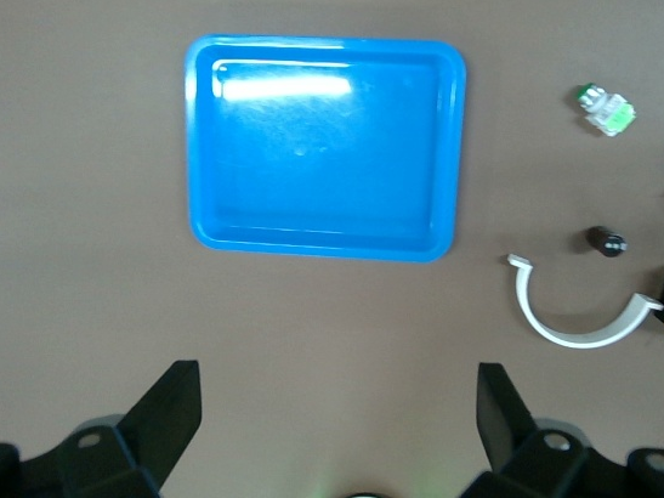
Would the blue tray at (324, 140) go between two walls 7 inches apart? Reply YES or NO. NO.
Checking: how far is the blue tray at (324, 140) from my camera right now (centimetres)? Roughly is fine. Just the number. 59
